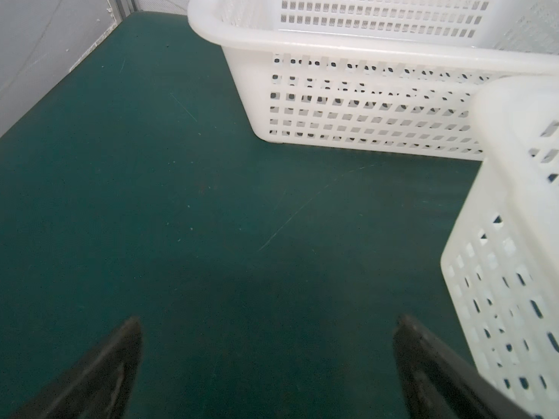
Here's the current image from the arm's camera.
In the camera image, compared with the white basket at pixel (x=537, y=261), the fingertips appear lower.
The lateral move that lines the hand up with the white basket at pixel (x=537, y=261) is 7.4 cm right.
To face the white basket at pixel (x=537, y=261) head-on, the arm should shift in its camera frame up.
